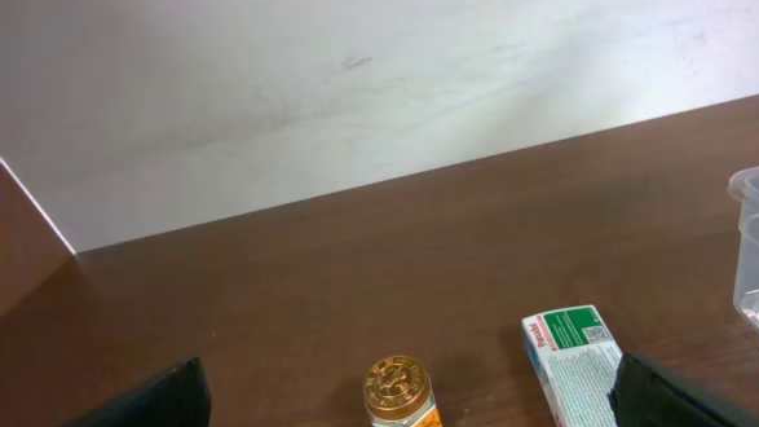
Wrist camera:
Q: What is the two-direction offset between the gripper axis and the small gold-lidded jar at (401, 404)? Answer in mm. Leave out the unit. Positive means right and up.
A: -7, -118
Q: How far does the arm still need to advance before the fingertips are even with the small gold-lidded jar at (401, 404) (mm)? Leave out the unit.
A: 96
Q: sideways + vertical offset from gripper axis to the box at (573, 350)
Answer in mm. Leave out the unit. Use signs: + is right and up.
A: +100, -111
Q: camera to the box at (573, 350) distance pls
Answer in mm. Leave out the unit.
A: 263
